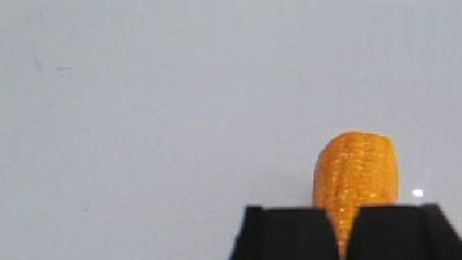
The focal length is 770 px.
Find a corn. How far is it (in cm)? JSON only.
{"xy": [357, 163], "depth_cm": 38.1}
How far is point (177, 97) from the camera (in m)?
0.525
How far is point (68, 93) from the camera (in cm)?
52.4
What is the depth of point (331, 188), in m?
0.367
